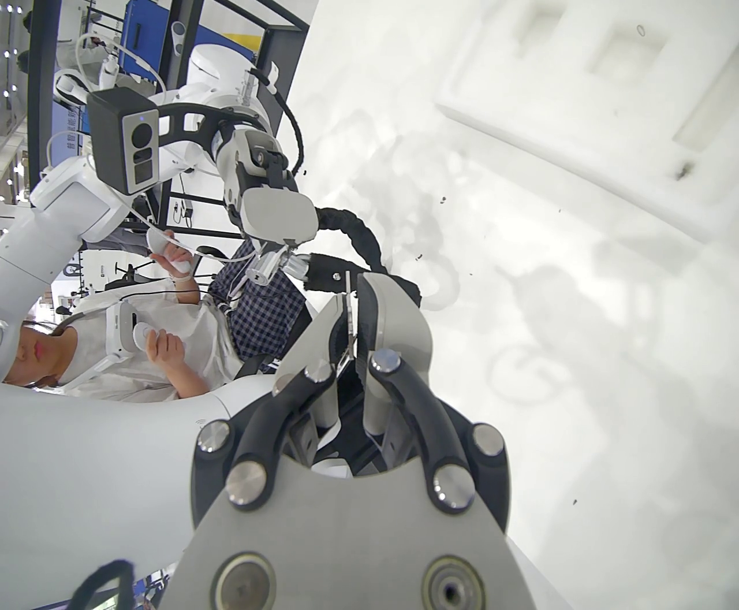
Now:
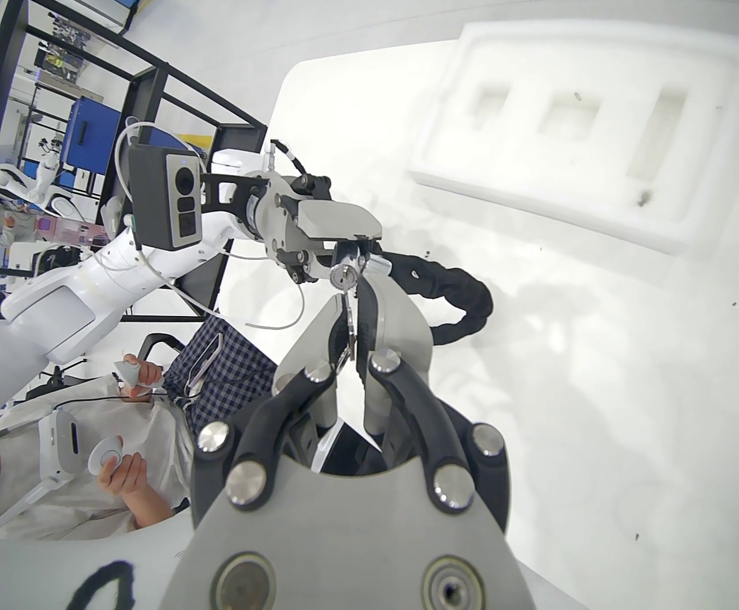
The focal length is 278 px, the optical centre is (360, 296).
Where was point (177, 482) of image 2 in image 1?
[218, 370]
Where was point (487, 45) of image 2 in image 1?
out of view
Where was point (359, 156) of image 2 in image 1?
[392, 79]
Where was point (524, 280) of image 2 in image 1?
[533, 242]
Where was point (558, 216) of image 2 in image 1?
[585, 176]
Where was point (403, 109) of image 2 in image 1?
[446, 23]
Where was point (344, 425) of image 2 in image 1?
hidden
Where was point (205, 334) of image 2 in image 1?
[244, 252]
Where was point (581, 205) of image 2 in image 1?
[609, 168]
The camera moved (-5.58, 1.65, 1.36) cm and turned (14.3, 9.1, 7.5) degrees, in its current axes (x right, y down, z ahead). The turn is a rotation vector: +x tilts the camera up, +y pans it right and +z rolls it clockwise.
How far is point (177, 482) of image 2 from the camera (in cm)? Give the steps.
In image 1: (218, 370)
Lens distortion: too large to triangulate
Depth ≈ 63.3 cm
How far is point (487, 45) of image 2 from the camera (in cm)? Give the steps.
In image 1: out of view, so can't triangulate
Depth ≈ 31.9 cm
